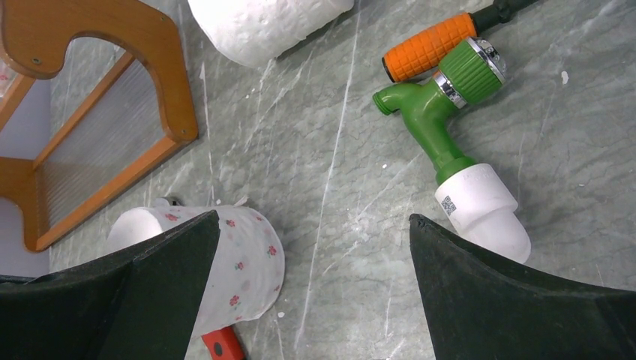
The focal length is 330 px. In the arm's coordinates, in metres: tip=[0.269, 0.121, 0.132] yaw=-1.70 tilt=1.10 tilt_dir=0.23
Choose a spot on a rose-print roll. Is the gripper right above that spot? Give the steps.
Rose-print roll: at (244, 284)
Spot straight below the gripper: (408, 217)
Error right in the picture ≈ -0.121 m
Error up in the picture ≈ -0.055 m
Picture right, in the arm's axes = (cos(yaw), sin(yaw)) = (cos(-1.70), sin(-1.70)) = (-0.129, -0.992)
Picture up, in the arm's axes = (-sin(yaw), cos(yaw)) = (0.992, -0.129)
Move = error right × picture right + error up × picture up = -0.121 × (-0.129, -0.992) + (-0.055) × (0.992, -0.129) = (-0.039, 0.127) m
Target = tip + move = (0.269, 0.121) + (-0.039, 0.127) = (0.230, 0.248) m
Length of the move = √((-0.039)² + 0.127²) = 0.133 m
Lined up (within 0.02 m)? 0.133 ≥ 0.02, so no
